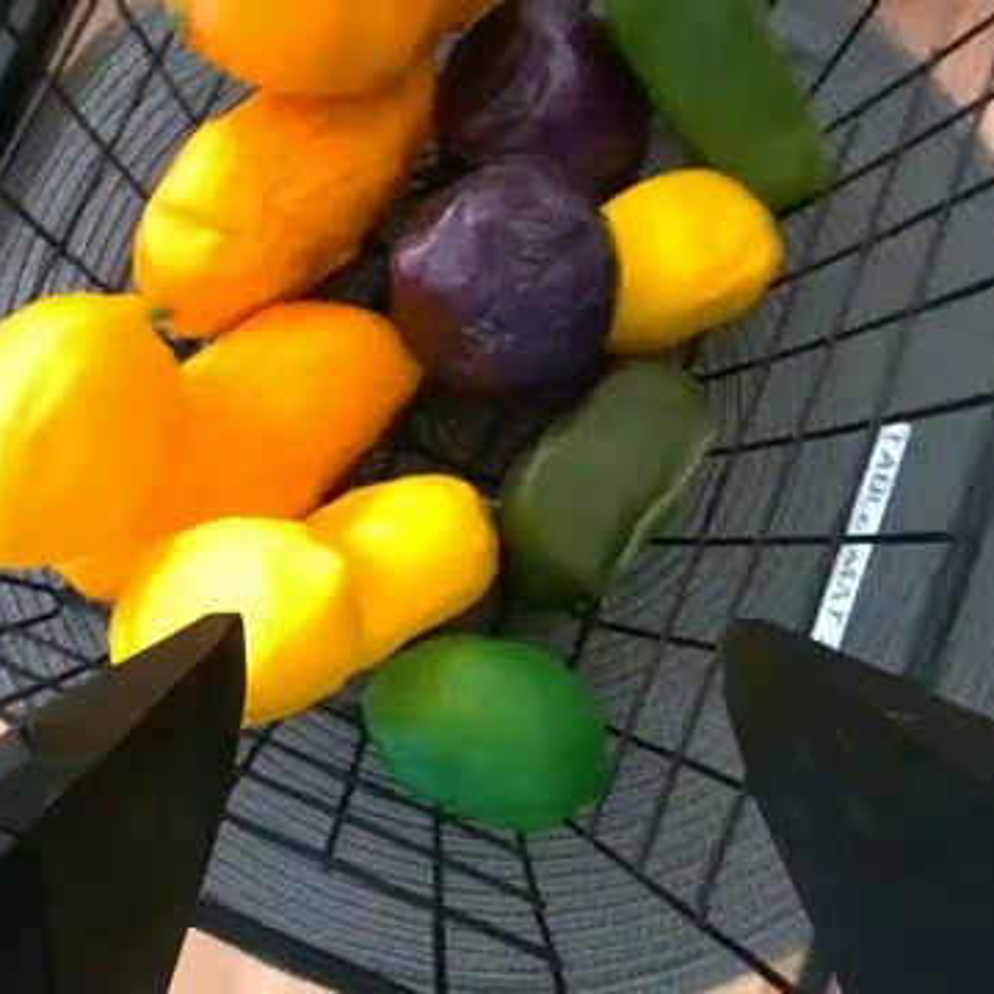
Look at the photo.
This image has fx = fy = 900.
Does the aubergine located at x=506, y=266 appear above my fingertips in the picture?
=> yes
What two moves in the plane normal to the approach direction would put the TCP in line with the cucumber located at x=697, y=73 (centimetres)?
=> 6.4 cm to the right and 8.4 cm up
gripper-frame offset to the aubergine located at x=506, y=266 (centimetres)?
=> 1.0 cm to the right, 3.6 cm up and 13.0 cm forward
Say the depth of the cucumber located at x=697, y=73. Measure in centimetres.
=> 24.3 cm
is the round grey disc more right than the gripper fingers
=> no
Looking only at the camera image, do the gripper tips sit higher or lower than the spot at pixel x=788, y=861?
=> higher
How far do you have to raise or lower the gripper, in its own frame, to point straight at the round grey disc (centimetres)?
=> 13.8 cm down
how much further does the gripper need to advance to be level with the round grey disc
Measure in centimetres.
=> 11.7 cm
